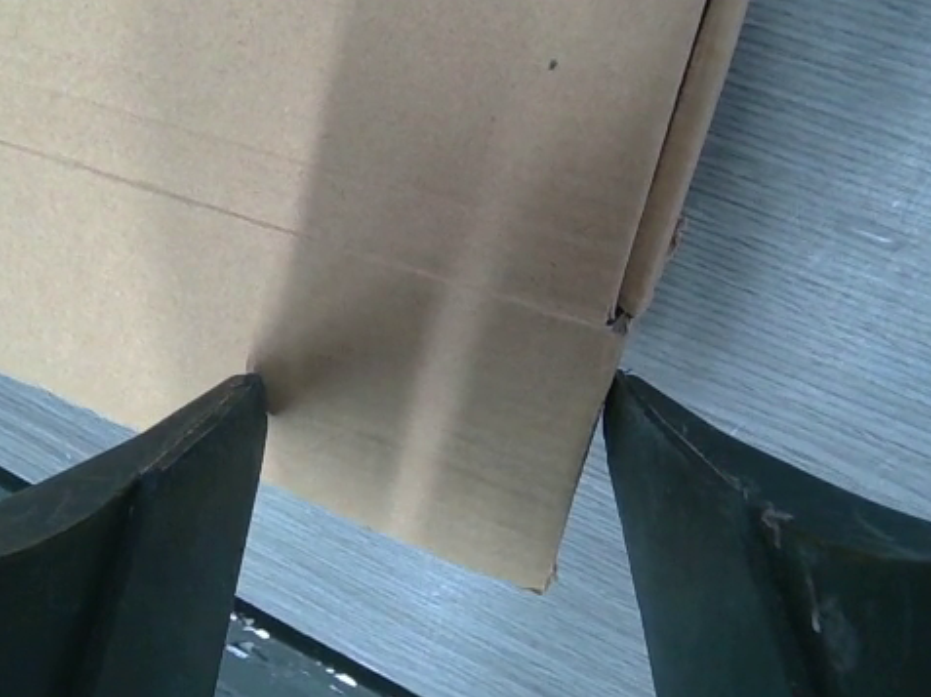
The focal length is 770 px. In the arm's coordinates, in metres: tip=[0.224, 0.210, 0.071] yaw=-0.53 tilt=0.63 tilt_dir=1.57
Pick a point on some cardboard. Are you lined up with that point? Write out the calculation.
Cardboard: pixel (303, 98)
Spot straight below the gripper: (427, 383)
Error right in the image ≈ -0.018 m
Error up in the image ≈ 0.054 m
Image right, in the arm's axes = (cos(yaw), sin(yaw)) = (cos(-0.53), sin(-0.53)) = (0.863, -0.506)
Image up, in the arm's axes = (-sin(yaw), cos(yaw)) = (0.506, 0.863)
Move = error right * image right + error up * image up = -0.018 * (0.863, -0.506) + 0.054 * (0.506, 0.863) = (0.012, 0.056) m
Target = tip + move = (0.224, 0.210) + (0.012, 0.056) = (0.236, 0.266) m
Length of the move = sqrt(0.012^2 + 0.056^2) = 0.057 m
Lined up (within 0.02 m)? 0.057 >= 0.02, so no
